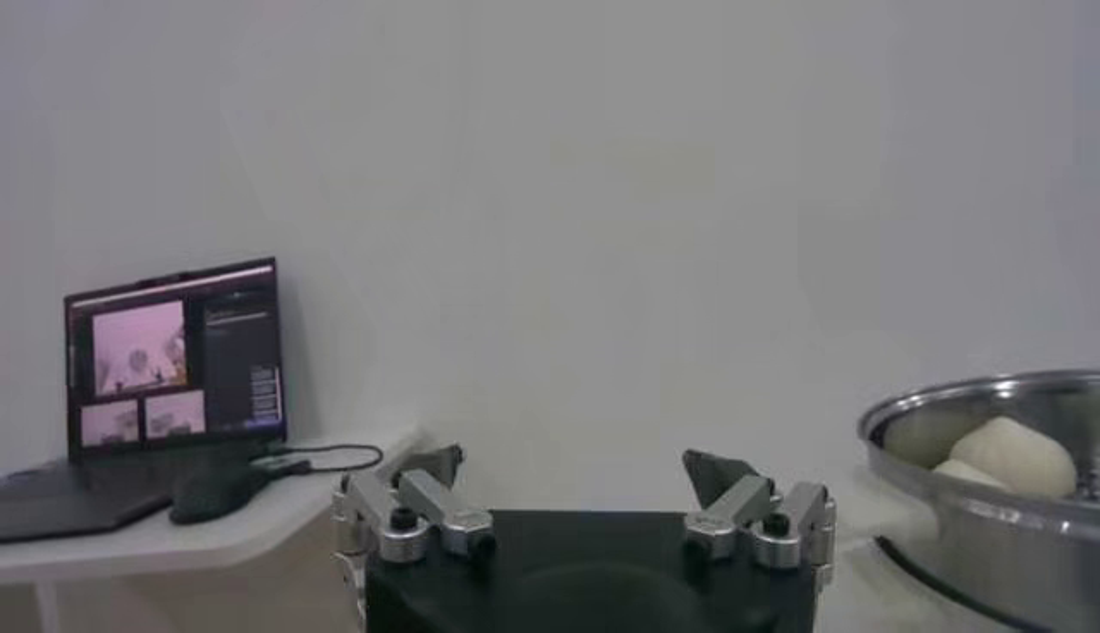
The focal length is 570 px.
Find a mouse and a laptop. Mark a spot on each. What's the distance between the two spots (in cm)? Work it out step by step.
Mouse: pixel (212, 492), depth ≈ 51.8 cm
Laptop: pixel (174, 353), depth ≈ 81.5 cm
Difference in the image plane ≈ 26.0 cm
Depth difference = 81.5 - 51.8 = 29.7 cm
Distance = sqrt(difference in the image plane^2 + depth difference^2) = sqrt(26.0^2 + 29.7^2) = 39.5 cm
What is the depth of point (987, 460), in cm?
43.6
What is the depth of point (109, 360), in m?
0.839
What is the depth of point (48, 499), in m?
0.634
